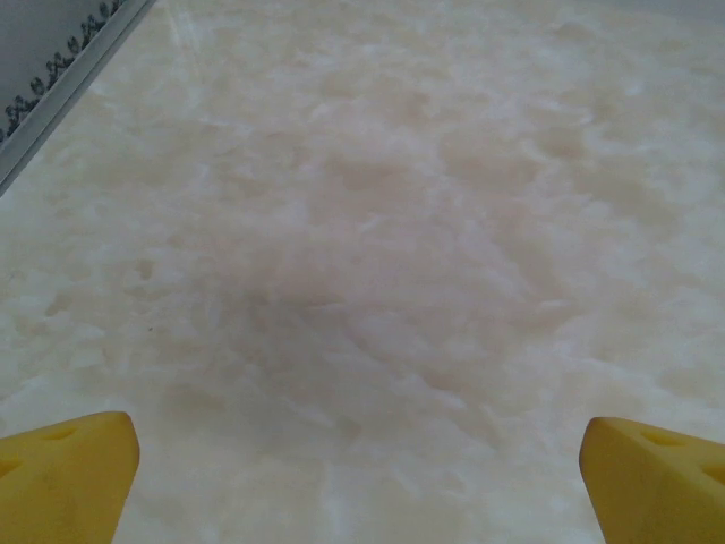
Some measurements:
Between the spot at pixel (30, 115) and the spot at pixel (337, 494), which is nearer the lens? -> The spot at pixel (337, 494)
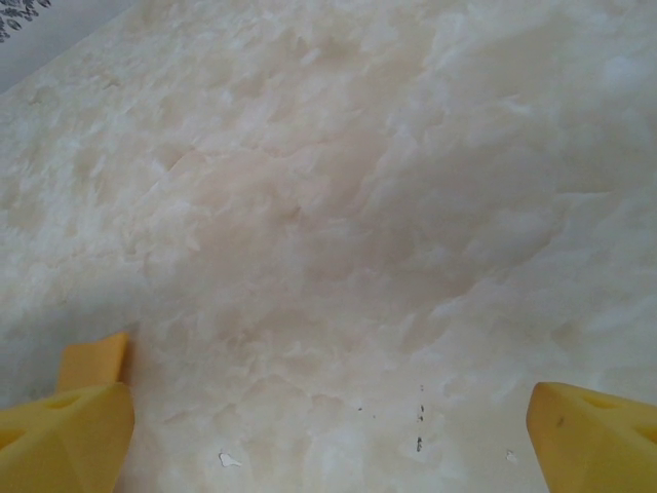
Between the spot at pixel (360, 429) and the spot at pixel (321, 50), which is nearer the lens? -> The spot at pixel (360, 429)
